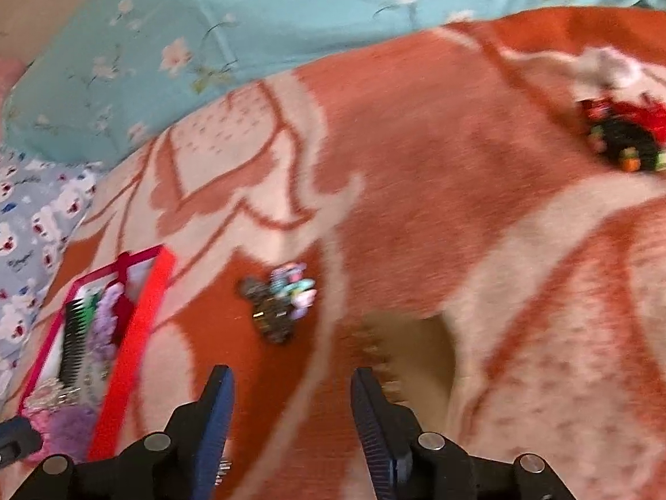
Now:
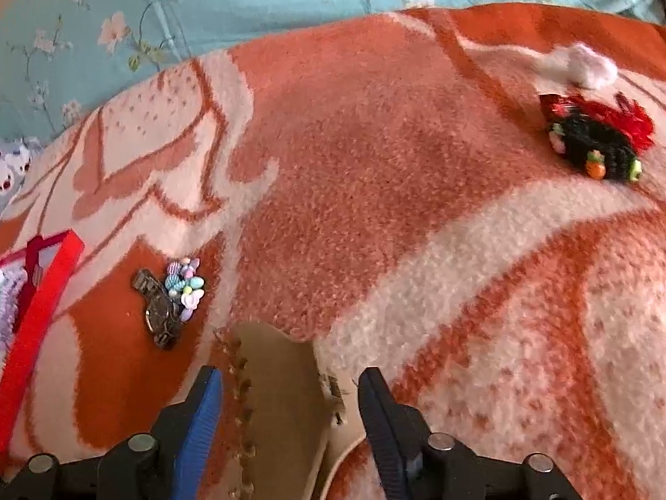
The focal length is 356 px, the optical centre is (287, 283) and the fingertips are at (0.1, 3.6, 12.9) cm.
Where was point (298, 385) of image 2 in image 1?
[435, 352]
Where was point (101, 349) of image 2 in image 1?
[213, 351]
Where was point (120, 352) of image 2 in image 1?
[234, 352]
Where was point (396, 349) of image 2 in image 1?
[492, 321]
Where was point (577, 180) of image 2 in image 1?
[616, 174]
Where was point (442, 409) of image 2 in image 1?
[533, 362]
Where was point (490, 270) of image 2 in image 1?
[557, 254]
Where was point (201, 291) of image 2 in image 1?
[312, 290]
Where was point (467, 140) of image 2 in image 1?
[524, 146]
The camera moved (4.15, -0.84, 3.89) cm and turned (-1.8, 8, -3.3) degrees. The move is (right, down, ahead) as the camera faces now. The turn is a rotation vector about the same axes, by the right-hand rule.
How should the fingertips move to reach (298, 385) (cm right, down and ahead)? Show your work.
Same point in image 1: (435, 352)
Lens distortion: too large to triangulate
Depth by eye ≈ 12.8 cm
Right of the camera = (x − centre x) × depth / focal length = (298 − 287) × 12.8 / 356 = 0.4 cm
Down from the camera = (y − centre y) × depth / focal length = (385 − 283) × 12.8 / 356 = 3.7 cm
Offset = (right, down, depth) − fingertips = (0.4, 3.7, 12.8) − (0.1, 3.6, 12.9) = (0.3, 0.1, -0.1) cm
Is that point where the fingertips would close? yes
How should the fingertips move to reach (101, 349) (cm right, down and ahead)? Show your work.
Same point in image 1: (213, 351)
Lens distortion: too large to triangulate
Depth by eye ≈ 25.8 cm
Right of the camera ≈ -15.2 cm
Down from the camera ≈ 5.4 cm
Offset = (right, down, depth) − fingertips = (-15.2, 5.4, 25.8) − (0.1, 3.6, 12.9) = (-15.3, 1.8, 12.9) cm
Is that point where the fingertips would close? no
